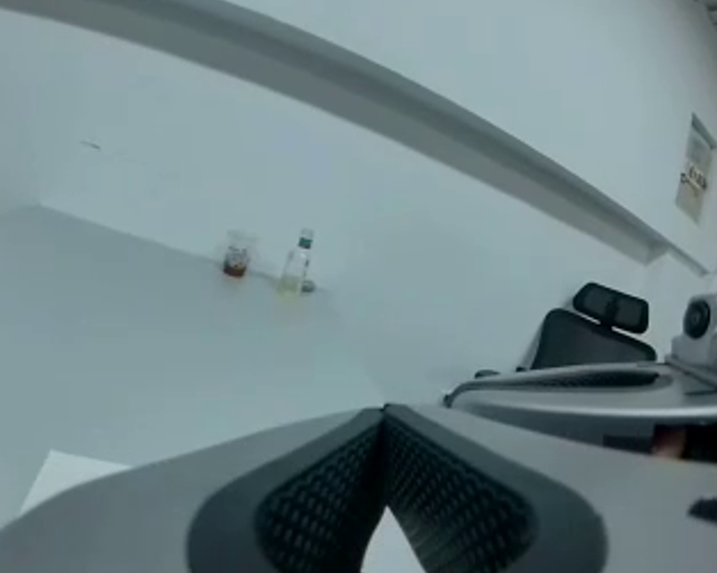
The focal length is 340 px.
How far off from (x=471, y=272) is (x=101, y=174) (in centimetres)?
133.9

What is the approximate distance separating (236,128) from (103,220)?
50.6cm

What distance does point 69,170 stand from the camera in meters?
0.860

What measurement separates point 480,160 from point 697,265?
1796 mm

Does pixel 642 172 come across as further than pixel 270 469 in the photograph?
Yes

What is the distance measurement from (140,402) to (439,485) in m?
0.445

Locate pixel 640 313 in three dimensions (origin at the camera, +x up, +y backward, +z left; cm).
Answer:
(-15.8, -125.9, -123.1)

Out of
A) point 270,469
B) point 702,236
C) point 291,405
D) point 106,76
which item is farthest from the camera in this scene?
point 702,236

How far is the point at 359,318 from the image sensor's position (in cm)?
125.3

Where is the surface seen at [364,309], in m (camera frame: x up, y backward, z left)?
(-0.083, -1.247, -0.020)

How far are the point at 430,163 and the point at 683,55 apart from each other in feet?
5.681

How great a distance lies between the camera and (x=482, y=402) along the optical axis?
0.429 ft

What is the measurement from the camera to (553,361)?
4.664 feet

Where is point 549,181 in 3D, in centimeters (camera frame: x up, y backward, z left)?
(43.5, -130.0, -81.6)

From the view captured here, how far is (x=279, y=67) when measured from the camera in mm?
932

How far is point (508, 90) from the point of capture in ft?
3.245

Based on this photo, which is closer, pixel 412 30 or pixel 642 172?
pixel 412 30

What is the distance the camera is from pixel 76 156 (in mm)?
854

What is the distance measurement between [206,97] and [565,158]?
4.204 ft

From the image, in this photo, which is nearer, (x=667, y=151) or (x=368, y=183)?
(x=368, y=183)

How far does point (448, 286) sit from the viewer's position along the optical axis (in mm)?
1313

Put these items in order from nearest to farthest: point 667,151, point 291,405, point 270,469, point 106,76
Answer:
point 270,469 < point 291,405 < point 106,76 < point 667,151

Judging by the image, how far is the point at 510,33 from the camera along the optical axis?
3.046 ft
